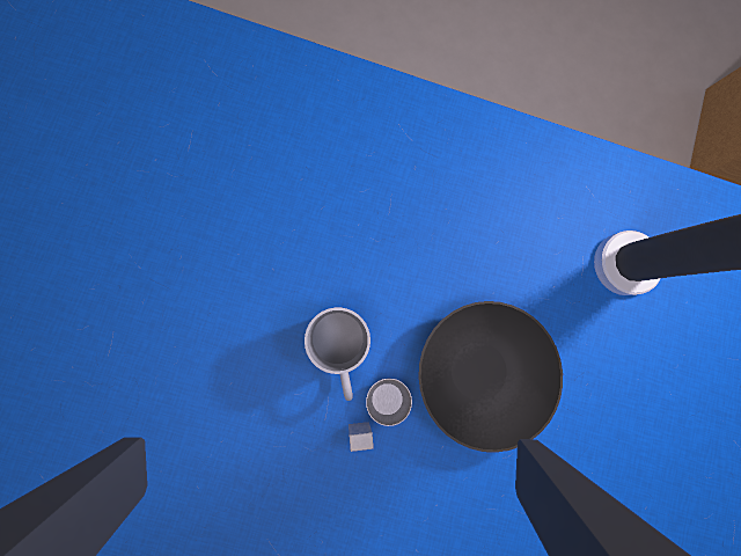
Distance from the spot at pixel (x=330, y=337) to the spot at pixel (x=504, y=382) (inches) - 9.4 inches
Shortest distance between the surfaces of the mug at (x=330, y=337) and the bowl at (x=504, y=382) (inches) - 2.6 inches
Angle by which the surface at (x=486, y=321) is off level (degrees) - 43°
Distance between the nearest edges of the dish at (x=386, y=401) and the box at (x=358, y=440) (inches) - 0.3 inches
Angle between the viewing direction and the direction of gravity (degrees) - 8°
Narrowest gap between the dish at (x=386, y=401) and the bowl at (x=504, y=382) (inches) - 0.8 inches
